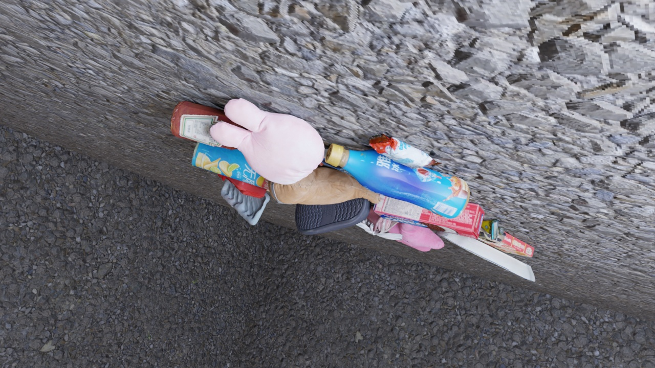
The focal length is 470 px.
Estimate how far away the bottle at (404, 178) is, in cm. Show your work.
Opposite edges: (324, 155), (467, 203)
Physical size across the view: about 22.3 cm
Size in the image = sqrt((467 - 324)^2 + (203 - 155)^2) = 151 px
Distance from the camera = focal length * physical size / size in the image = 470 * 22.3 / 151 = 69.4 cm
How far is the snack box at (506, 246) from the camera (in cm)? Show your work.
Opposite edges: (479, 235), (525, 256)
Physical size across the view: about 12.1 cm
Size in the image = sqrt((525 - 479)^2 + (256 - 235)^2) = 51 px
Distance from the camera = focal length * physical size / size in the image = 470 * 12.1 / 51 = 111.5 cm
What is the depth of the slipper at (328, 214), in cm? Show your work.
Opposite edges: (295, 219), (369, 212)
Physical size across the view: about 17.6 cm
Size in the image = sqrt((369 - 295)^2 + (219 - 212)^2) = 74 px
Distance from the camera = focal length * physical size / size in the image = 470 * 17.6 / 74 = 111.8 cm
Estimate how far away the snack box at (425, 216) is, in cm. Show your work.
Opposite edges: (379, 200), (481, 223)
Physical size across the view: about 20.6 cm
Size in the image = sqrt((481 - 379)^2 + (223 - 200)^2) = 105 px
Distance from the camera = focal length * physical size / size in the image = 470 * 20.6 / 105 = 92.2 cm
